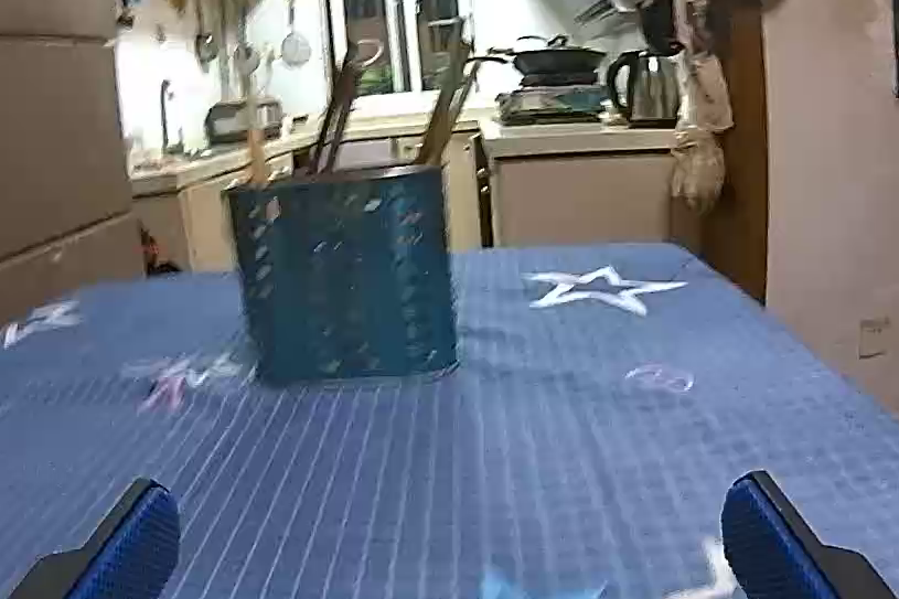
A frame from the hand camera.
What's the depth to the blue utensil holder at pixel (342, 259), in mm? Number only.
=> 436
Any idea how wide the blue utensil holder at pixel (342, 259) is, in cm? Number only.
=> 14.3
